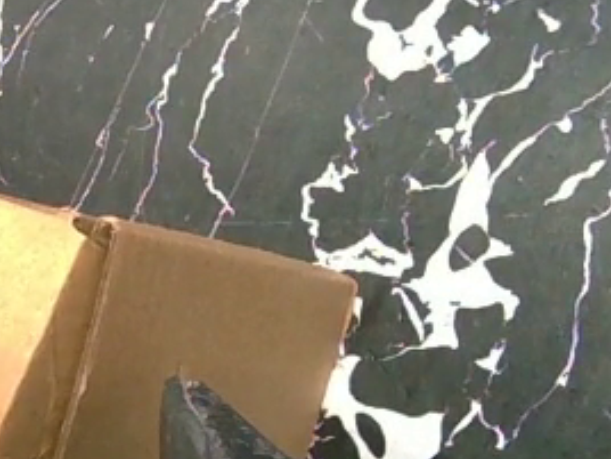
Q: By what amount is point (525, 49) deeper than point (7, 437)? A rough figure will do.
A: about 8 centimetres
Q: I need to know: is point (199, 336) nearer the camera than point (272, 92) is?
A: yes
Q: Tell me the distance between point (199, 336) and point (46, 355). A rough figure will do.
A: about 4 centimetres
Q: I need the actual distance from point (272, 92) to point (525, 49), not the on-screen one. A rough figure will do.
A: about 5 centimetres
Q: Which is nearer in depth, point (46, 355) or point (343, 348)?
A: point (46, 355)
